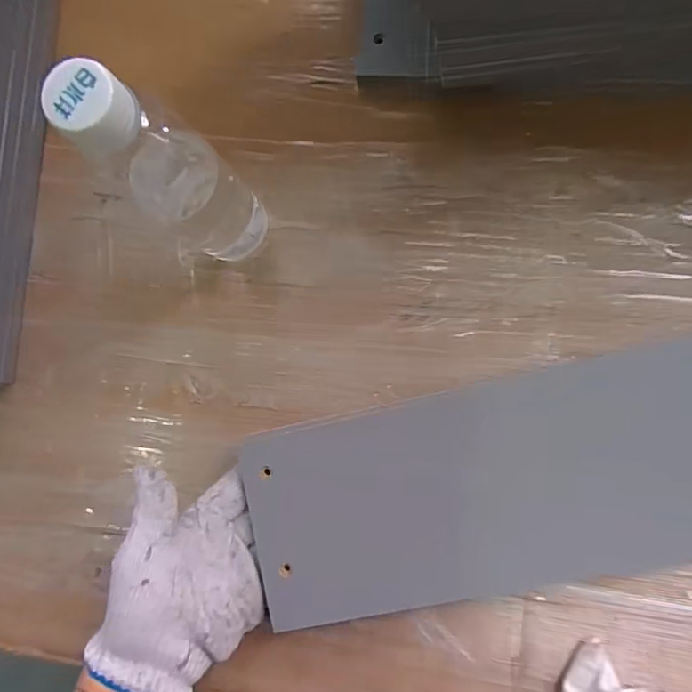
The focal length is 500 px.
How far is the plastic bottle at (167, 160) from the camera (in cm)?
29.2
